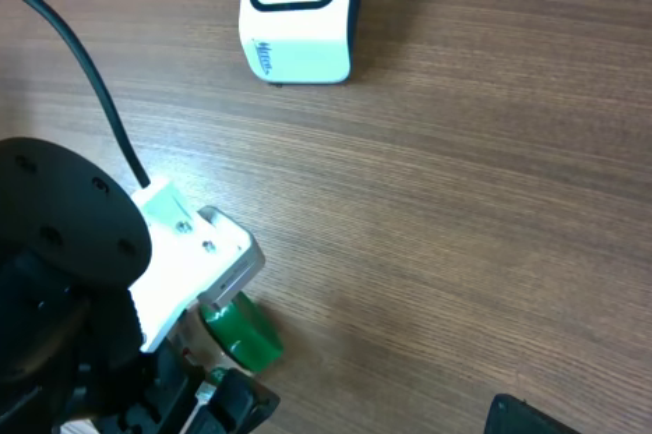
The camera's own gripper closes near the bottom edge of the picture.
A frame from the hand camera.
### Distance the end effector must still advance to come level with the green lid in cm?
18

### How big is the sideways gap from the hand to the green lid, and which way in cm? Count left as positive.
+2

